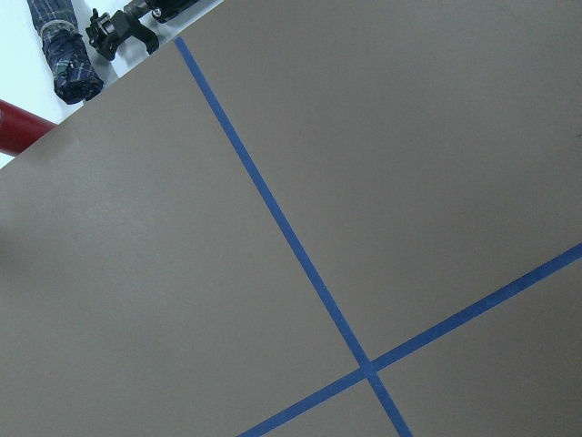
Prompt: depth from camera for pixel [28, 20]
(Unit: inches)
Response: It's about 24.8 in away.

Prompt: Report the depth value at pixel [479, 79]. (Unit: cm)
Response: That's 38.2 cm.

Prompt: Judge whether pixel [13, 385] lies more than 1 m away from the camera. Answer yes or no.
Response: No

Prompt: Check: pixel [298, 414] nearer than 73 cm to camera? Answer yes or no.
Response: Yes

